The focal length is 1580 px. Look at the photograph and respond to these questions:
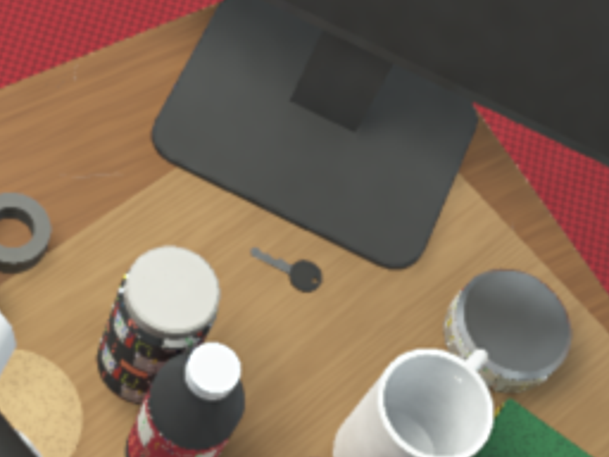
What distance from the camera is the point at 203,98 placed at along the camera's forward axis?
118.0cm

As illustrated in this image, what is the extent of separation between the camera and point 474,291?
113.4cm

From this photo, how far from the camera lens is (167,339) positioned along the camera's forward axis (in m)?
0.970

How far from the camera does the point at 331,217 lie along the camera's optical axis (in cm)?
116.1

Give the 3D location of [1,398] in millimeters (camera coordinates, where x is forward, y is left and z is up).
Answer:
(1043, 202, -114)

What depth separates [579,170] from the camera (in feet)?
7.482

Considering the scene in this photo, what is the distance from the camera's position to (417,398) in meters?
1.086

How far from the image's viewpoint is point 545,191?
225.0 cm

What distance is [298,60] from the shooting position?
1216 millimetres

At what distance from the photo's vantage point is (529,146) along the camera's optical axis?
2.278m
